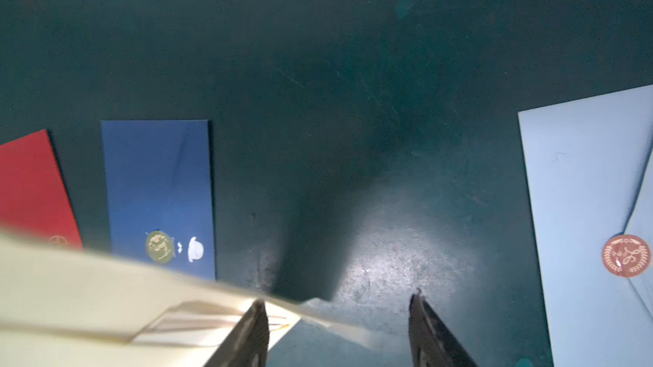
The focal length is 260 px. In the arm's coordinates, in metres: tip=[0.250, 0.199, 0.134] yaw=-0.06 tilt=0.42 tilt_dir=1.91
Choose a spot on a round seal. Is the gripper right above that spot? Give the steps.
Round seal: pixel (626, 252)
Going straight down, the gripper lands at: (360, 221)
Gap right in the image ≈ 0.193 m
Gap up in the image ≈ -0.011 m
Image right, in the arm's axes = (cos(yaw), sin(yaw)) = (cos(-0.06), sin(-0.06)) = (0.998, -0.060)
Image up, in the arm's axes = (-sin(yaw), cos(yaw)) = (0.060, 0.998)
Move = gap right · image right + gap up · image up = 0.193 · (0.998, -0.060) + (-0.011) · (0.060, 0.998) = (0.192, -0.023) m
Goal = tip + move = (0.250, 0.199) + (0.192, -0.023) = (0.442, 0.176) m
Length of the move = √(0.192² + (-0.023)²) = 0.193 m
Lined up (within 0.02 m)? 0.193 ≥ 0.02, so no
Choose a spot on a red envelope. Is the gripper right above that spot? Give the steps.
Red envelope: pixel (30, 197)
Going straight down, the gripper lands at: (360, 221)
Gap right in the image ≈ -0.345 m
Gap up in the image ≈ 0.007 m
Image right, in the arm's axes = (cos(yaw), sin(yaw)) = (cos(-0.06), sin(-0.06)) = (0.998, -0.060)
Image up, in the arm's axes = (-sin(yaw), cos(yaw)) = (0.060, 0.998)
Move = gap right · image right + gap up · image up = -0.345 · (0.998, -0.060) + 0.007 · (0.060, 0.998) = (-0.344, 0.028) m
Goal = tip + move = (0.250, 0.199) + (-0.344, 0.028) = (-0.094, 0.227) m
Length of the move = √((-0.344)² + 0.028²) = 0.345 m
Lined up (within 0.02 m)? 0.345 ≥ 0.02, so no
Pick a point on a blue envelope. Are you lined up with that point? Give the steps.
Blue envelope: pixel (157, 153)
Going straight down, the gripper lands at: (360, 221)
Gap right in the image ≈ -0.191 m
Gap up in the image ≈ 0.053 m
Image right, in the arm's axes = (cos(yaw), sin(yaw)) = (cos(-0.06), sin(-0.06)) = (0.998, -0.060)
Image up, in the arm's axes = (-sin(yaw), cos(yaw)) = (0.060, 0.998)
Move = gap right · image right + gap up · image up = -0.191 · (0.998, -0.060) + 0.053 · (0.060, 0.998) = (-0.187, 0.064) m
Goal = tip + move = (0.250, 0.199) + (-0.187, 0.064) = (0.063, 0.263) m
Length of the move = √((-0.187)² + 0.064²) = 0.198 m
Lined up (within 0.02 m)? 0.198 ≥ 0.02, so no
